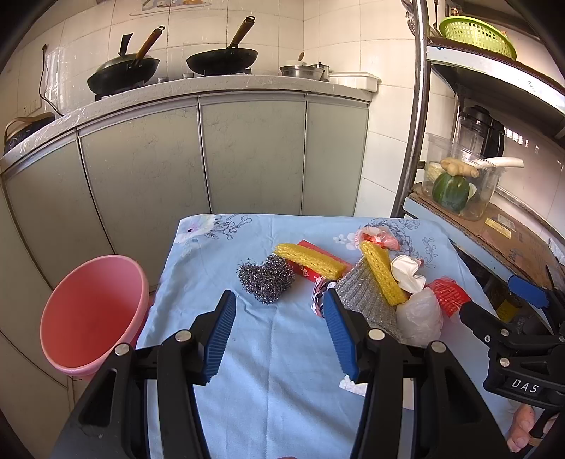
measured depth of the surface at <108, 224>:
55 cm
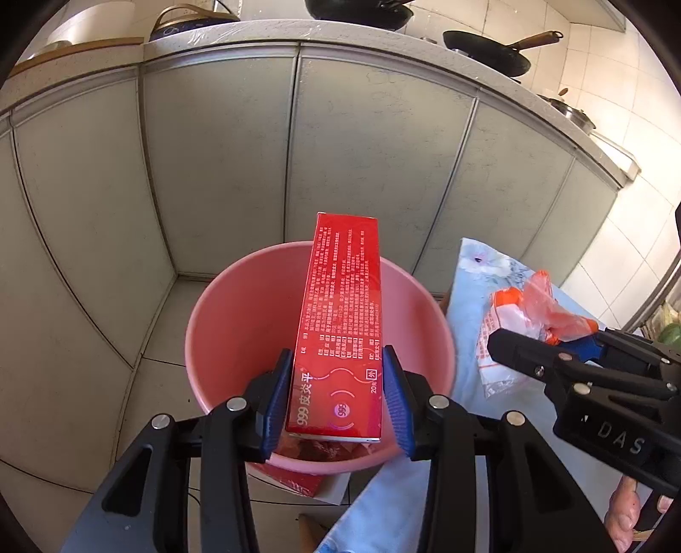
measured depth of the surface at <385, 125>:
48 cm
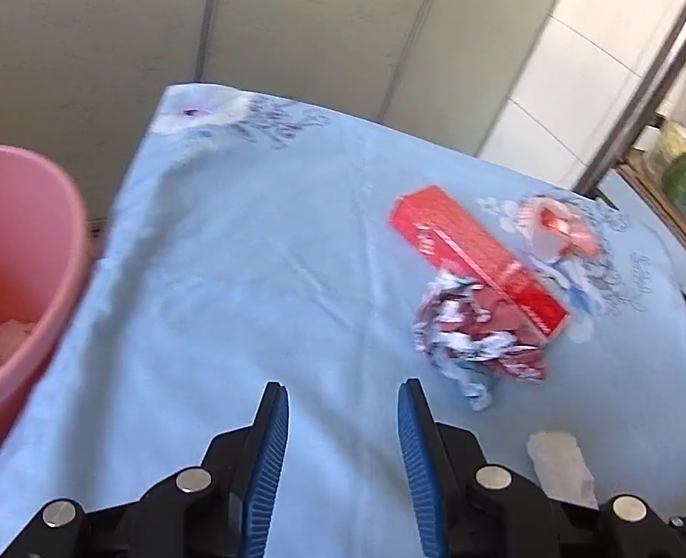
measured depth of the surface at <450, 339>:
22 cm
